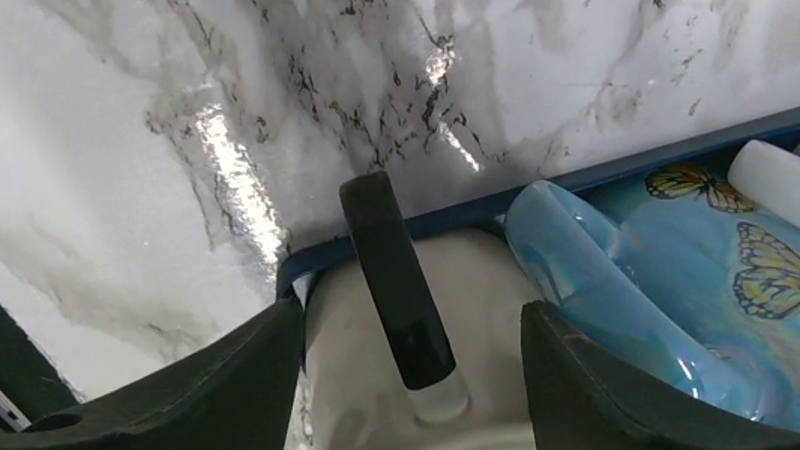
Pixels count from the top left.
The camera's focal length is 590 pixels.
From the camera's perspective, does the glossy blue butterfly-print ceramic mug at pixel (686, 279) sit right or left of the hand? right
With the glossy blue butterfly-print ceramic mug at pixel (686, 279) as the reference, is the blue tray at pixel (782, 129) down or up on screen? up
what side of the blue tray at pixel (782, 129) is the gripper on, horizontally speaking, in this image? left
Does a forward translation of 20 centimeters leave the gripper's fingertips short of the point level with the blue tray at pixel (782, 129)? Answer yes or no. no
